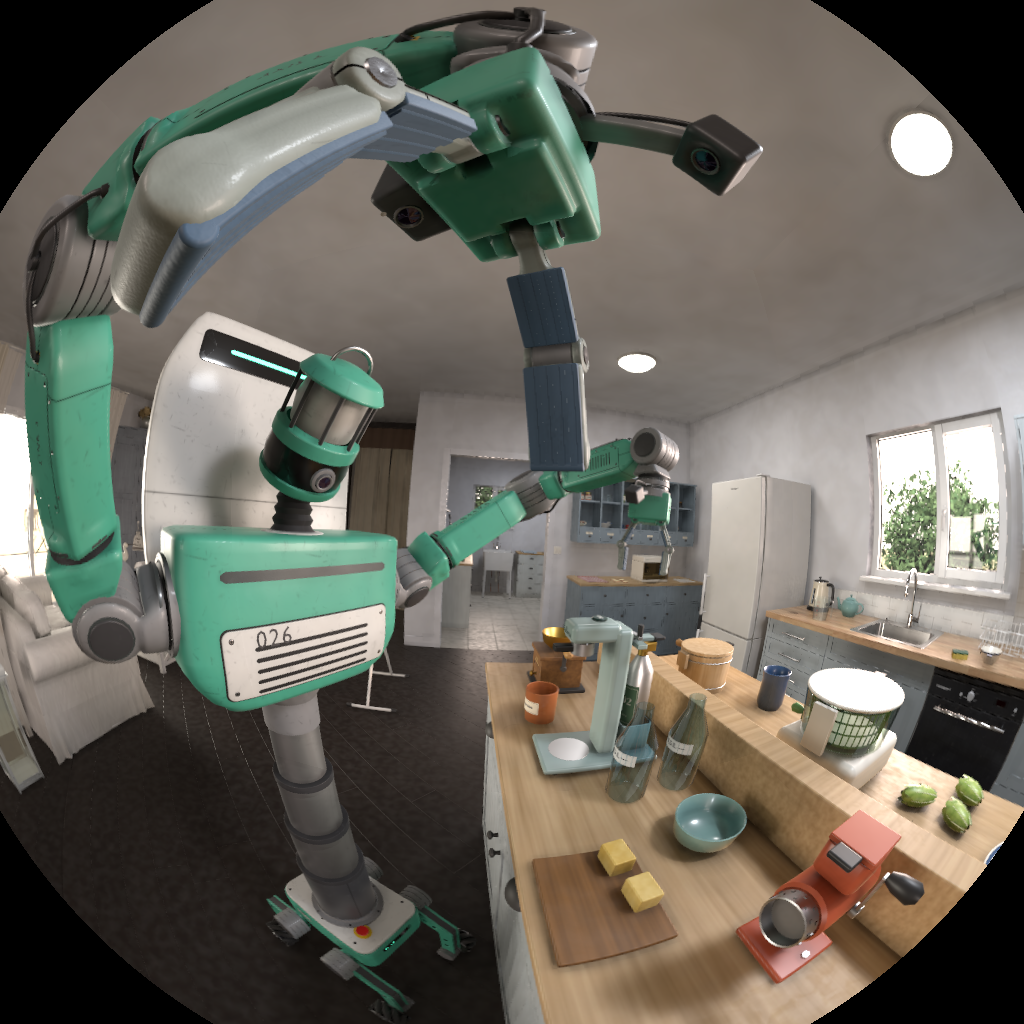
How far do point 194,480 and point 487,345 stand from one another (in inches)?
101.03

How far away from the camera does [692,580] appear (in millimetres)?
3659

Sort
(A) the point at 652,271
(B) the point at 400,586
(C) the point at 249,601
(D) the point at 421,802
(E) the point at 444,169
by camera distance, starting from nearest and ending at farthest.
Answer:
(E) the point at 444,169, (C) the point at 249,601, (B) the point at 400,586, (D) the point at 421,802, (A) the point at 652,271

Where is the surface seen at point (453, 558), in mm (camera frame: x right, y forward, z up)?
(-124, 749, -99)

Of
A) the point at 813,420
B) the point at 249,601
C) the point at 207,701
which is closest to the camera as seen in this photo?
the point at 249,601

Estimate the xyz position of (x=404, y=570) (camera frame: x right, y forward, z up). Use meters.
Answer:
(-0.216, 0.690, -0.118)

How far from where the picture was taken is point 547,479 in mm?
794

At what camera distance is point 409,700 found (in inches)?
94.73

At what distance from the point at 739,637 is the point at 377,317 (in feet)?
11.41

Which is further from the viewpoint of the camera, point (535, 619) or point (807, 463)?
point (535, 619)

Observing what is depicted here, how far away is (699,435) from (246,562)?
448.0 cm

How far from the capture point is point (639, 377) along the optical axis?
2.95m

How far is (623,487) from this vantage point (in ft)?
12.06

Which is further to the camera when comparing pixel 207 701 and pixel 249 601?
pixel 207 701

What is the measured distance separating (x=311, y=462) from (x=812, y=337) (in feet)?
9.40

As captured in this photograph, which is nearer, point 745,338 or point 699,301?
point 699,301

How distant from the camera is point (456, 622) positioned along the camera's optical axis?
4.46 meters

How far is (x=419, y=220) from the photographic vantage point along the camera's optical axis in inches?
3.98

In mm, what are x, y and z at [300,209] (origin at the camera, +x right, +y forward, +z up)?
(-986, 1026, 1410)

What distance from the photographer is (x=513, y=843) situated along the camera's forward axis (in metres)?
0.40

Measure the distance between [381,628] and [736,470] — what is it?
3.70 meters

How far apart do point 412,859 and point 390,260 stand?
2.88 metres

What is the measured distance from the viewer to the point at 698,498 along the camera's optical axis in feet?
12.68
